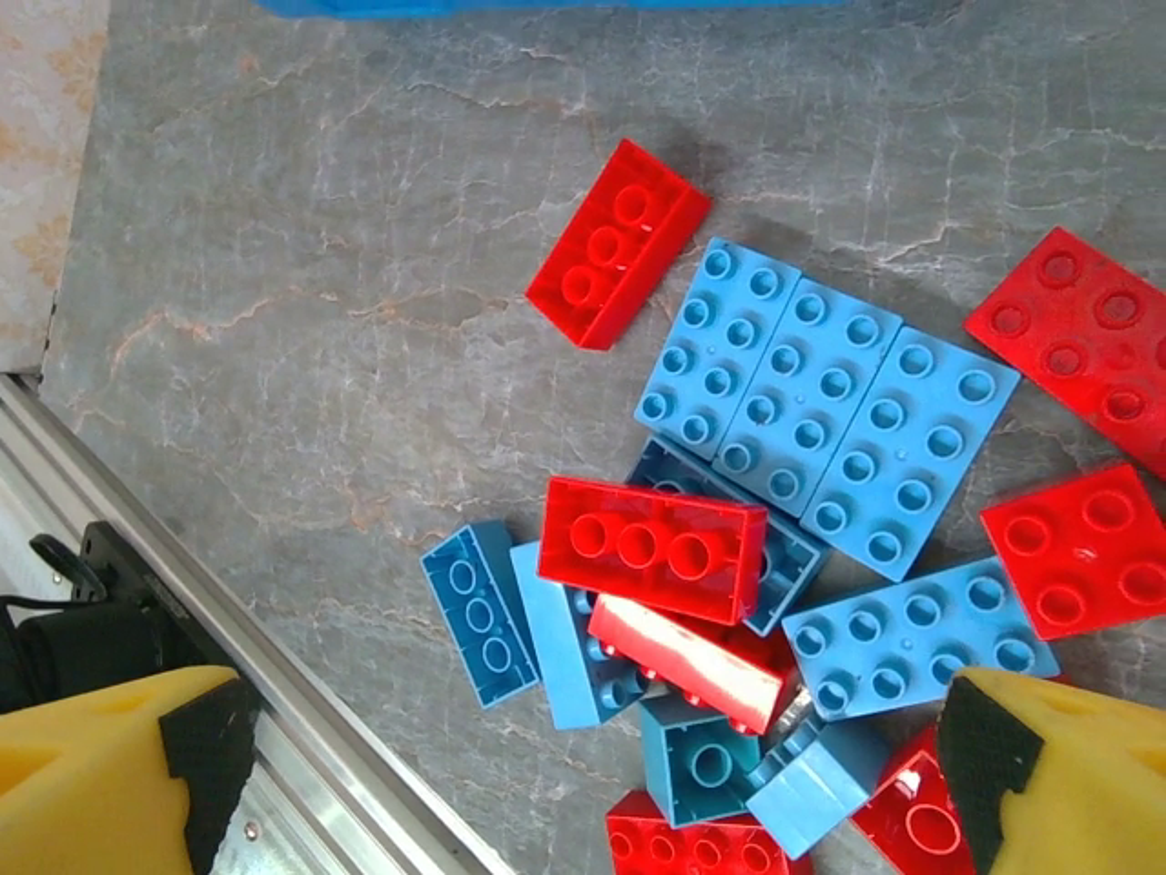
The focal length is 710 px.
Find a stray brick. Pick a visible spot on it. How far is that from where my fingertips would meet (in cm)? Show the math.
Where the fingertips would meet: at (593, 699), depth ≈ 9.3 cm
Stray brick: at (616, 241), depth ≈ 24.2 cm
Ahead = object depth − fingertip depth = 24.2 − 9.3 = 14.9 cm
Right of the fingertips ≈ 0.9 cm
Down from the fingertips ≈ -10.0 cm
Straight-line distance = √(ahead² + right² + down²) = √(14.9² + 0.9² + (-10.0)²) = 18.0 cm
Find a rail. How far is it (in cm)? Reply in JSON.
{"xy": [274, 711], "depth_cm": 37.8}
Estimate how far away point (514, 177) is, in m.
0.286
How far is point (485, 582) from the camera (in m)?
0.274
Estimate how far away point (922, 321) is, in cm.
20.7
